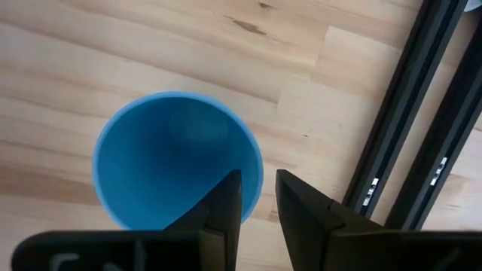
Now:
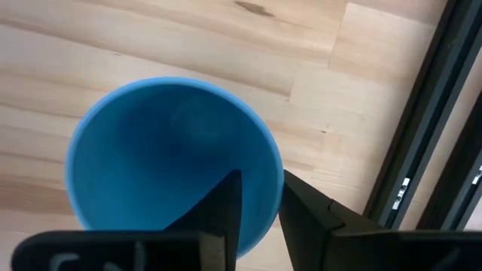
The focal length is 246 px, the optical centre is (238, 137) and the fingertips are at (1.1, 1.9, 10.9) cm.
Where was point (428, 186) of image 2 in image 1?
[395, 186]
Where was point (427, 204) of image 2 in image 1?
[395, 202]
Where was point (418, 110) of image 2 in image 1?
[386, 120]
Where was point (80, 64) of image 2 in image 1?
[93, 68]
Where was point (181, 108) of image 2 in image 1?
[179, 114]
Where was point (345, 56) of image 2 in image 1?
[326, 71]
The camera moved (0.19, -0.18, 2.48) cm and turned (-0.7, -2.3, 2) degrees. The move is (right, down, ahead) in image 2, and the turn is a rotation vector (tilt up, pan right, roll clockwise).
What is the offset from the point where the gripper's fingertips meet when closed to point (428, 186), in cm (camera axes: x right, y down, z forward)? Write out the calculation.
In image 1: (395, 186)
Lens distortion: small, but the shift is too small to rely on once the turn is undone
Depth by eye ≈ 20.5 cm
Right of the camera ≈ 16.1 cm
Down from the camera ≈ 4.1 cm
Offset = (right, down, depth) − fingertips = (16.1, 4.1, 20.5) − (1.1, 1.9, 10.9) = (15.0, 2.2, 9.6) cm
If I closed now, would that point be between the fingertips? no
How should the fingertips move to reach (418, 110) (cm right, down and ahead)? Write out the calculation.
In image 1: (386, 120)
Lens distortion: small
Corrected for the turn = (386, 120) rotated by (0.7, 2.3, -2) degrees = (399, 111)
Parallax in x = 399 − 418 = -19 px
Pixels from centre = 399 − 238 = 161 px
Depth = (focal length × move right − pixels from centre × move ahead) ÷ parallax = (246 × 0.19 − 161 × 2.48) ÷ (-19) = (46.74 − 399.28) ÷ (-19) = -352.54 ÷ (-19) = 18.6 cm
Right of the camera ≈ 13.8 cm
Down from the camera ≈ -2.1 cm
Offset = (right, down, depth) − fingertips = (13.8, -2.1, 18.6) − (1.1, 1.9, 10.9) = (12.7, -4.0, 7.7) cm
If I closed now, would that point be between the fingertips? no
